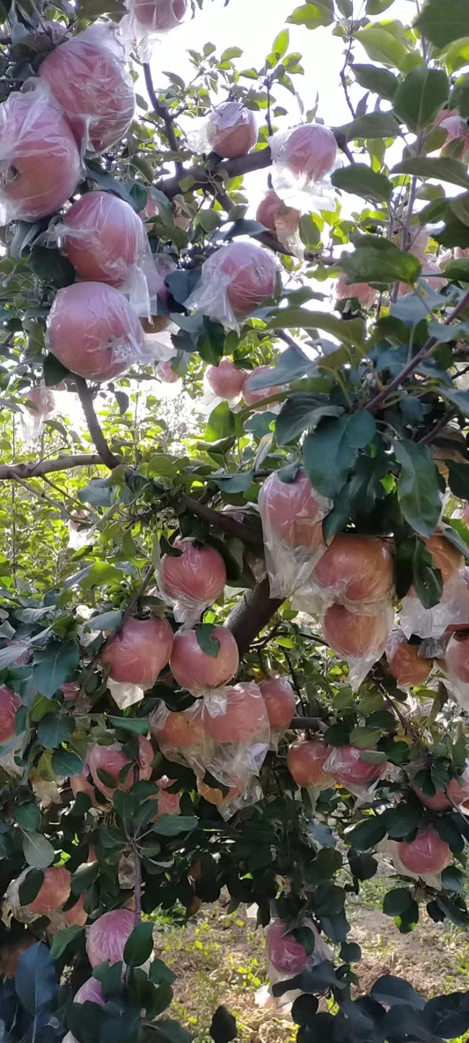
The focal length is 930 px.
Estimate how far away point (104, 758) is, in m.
1.360
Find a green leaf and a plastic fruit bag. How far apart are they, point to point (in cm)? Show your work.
Green leaf: at (318, 324), depth ≈ 80.0 cm
Plastic fruit bag: at (291, 531), depth ≈ 100.6 cm
Difference across the image ≈ 18.1 cm
Depth difference = 100.6 - 80.0 = 20.6 cm
Straight-line distance = √(difference across the image² + depth difference²) = √(18.1² + 20.6²) = 27.4 cm
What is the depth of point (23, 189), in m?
0.957
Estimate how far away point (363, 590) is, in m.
1.008
